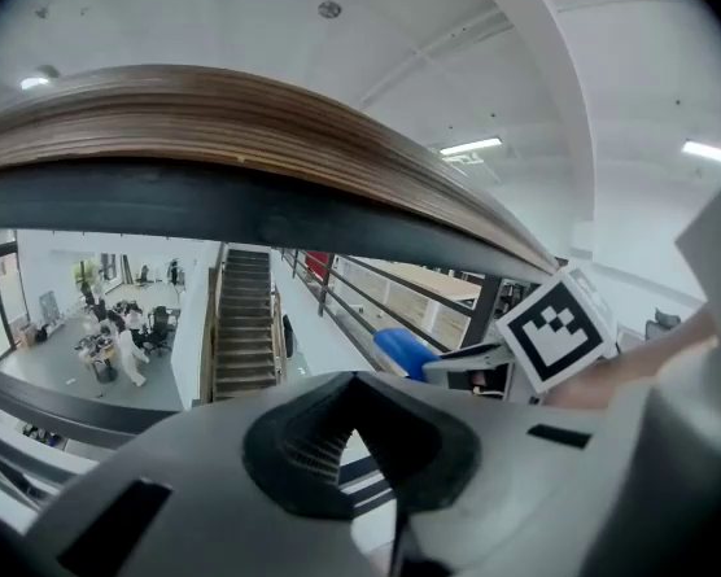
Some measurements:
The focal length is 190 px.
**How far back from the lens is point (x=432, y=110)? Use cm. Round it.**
259 cm

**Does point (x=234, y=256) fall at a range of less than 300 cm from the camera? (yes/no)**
No

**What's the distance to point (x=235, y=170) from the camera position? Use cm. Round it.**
15 cm

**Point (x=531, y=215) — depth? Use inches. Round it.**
121 in

